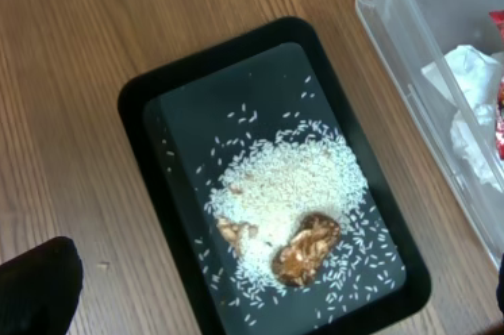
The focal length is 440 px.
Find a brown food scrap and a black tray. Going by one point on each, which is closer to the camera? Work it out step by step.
Brown food scrap: pixel (297, 261), depth: about 38.0 cm
Black tray: pixel (268, 66), depth: about 42.4 cm
Compare the depths: 38.0 < 42.4
Closer to the camera: brown food scrap
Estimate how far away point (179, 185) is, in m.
0.401
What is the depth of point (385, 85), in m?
0.425
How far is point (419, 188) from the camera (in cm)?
40.6
